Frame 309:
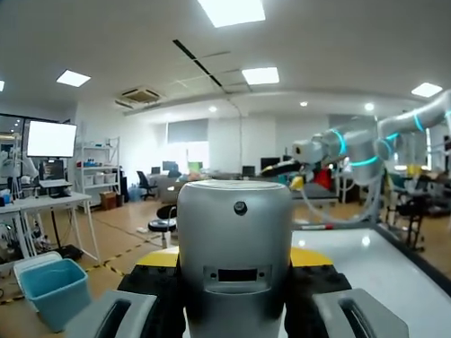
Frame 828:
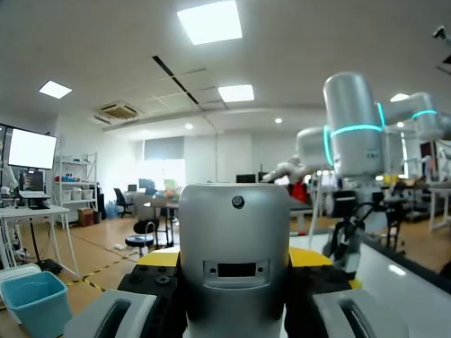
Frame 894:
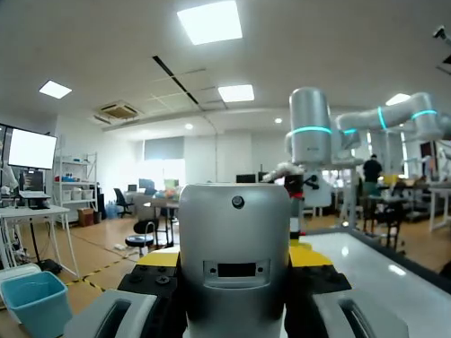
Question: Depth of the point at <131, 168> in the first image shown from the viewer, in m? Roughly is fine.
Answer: 5.0 meters.

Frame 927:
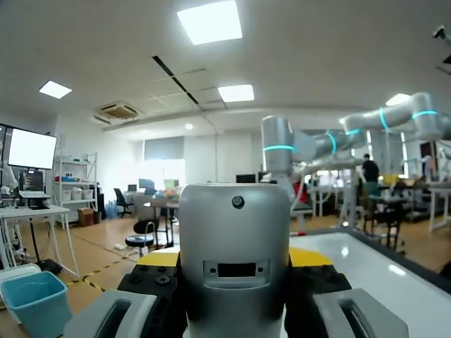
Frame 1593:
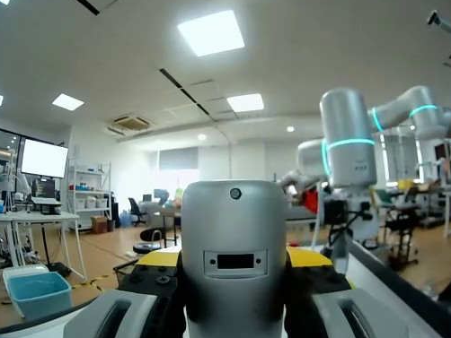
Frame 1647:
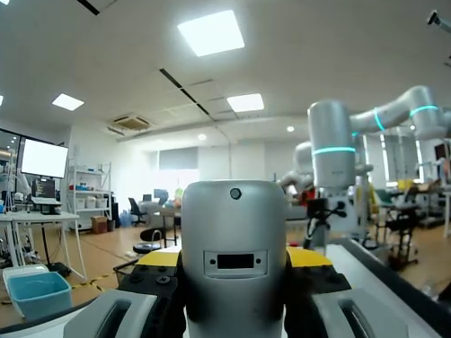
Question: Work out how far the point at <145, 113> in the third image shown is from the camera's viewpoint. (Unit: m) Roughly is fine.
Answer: 4.1 meters.

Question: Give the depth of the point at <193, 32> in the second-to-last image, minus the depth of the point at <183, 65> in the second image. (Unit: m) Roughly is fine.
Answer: -0.8 meters.

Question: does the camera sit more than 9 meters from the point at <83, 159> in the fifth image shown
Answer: No.

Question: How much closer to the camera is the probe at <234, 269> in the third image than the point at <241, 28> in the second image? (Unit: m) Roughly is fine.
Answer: 1.6 meters.

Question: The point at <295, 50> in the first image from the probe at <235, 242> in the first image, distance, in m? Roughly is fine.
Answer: 2.9 meters.

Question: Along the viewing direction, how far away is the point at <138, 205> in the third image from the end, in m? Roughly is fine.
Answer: 4.5 meters.

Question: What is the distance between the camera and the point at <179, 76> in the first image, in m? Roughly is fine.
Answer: 3.1 meters.

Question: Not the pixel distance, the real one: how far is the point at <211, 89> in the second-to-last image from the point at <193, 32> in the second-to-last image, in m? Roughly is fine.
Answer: 1.4 meters.

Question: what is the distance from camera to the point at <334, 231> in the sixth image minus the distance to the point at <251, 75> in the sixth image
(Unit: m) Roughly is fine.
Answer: -2.2 meters.

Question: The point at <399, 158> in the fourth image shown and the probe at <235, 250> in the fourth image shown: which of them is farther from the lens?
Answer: The point at <399, 158> in the fourth image shown.

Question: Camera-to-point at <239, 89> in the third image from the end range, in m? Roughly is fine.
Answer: 3.2 meters.

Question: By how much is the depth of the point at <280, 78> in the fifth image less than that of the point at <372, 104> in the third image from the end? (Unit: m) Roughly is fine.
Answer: 0.7 meters.

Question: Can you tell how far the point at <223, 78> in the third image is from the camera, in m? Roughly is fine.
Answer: 2.8 meters.

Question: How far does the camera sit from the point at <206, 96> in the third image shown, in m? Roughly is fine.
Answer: 3.5 meters.

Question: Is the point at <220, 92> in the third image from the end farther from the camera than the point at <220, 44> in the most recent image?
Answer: Yes.

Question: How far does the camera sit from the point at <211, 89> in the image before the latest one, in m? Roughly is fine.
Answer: 2.9 meters.

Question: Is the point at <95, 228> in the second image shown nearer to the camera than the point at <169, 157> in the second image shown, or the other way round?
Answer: The point at <95, 228> in the second image shown.

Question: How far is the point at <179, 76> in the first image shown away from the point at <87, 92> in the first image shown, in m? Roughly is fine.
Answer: 2.2 meters.

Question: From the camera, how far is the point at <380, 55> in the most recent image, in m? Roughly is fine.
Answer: 1.6 meters.

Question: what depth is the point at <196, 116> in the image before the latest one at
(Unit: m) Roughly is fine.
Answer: 4.1 meters.

